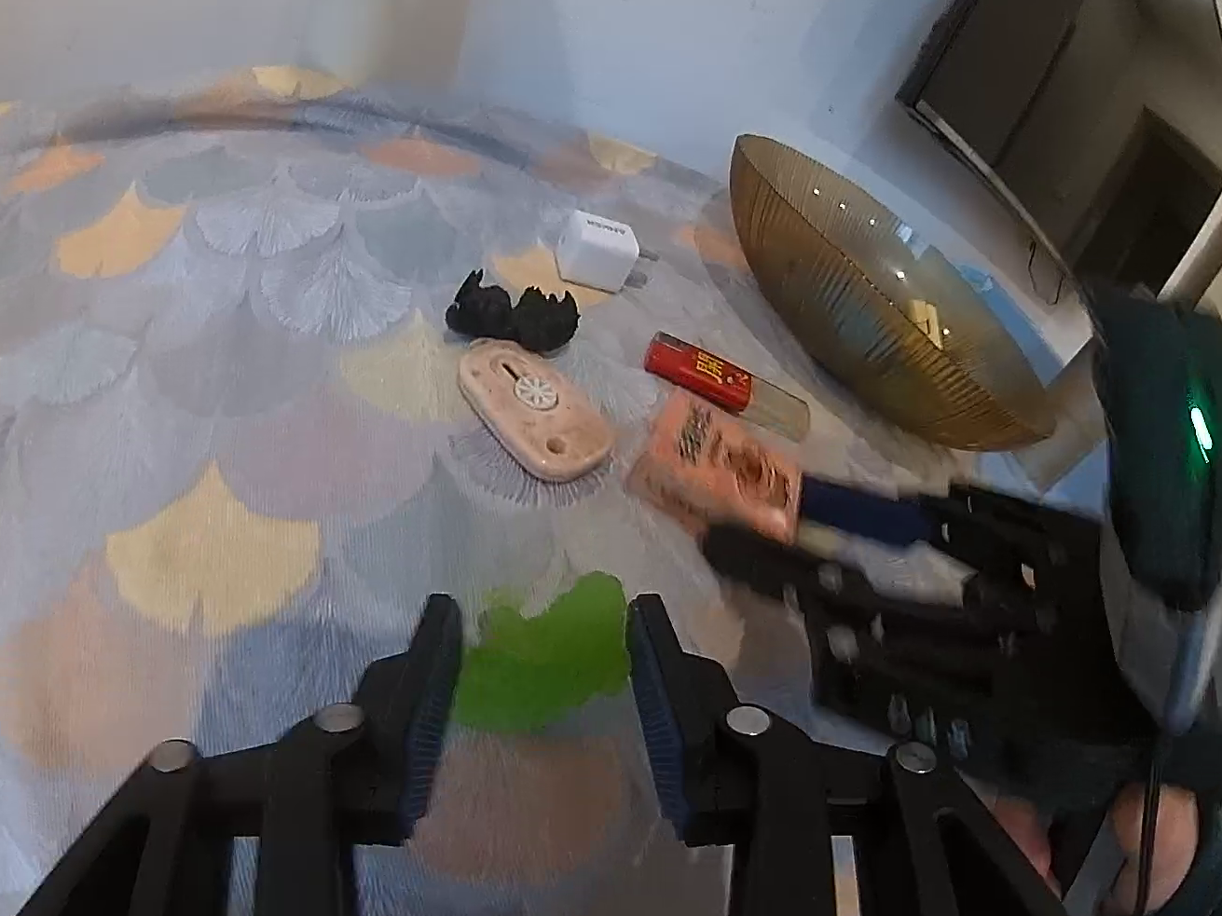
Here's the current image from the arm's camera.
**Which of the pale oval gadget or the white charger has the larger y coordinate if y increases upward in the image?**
the white charger

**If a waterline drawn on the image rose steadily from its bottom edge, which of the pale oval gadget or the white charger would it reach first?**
the pale oval gadget

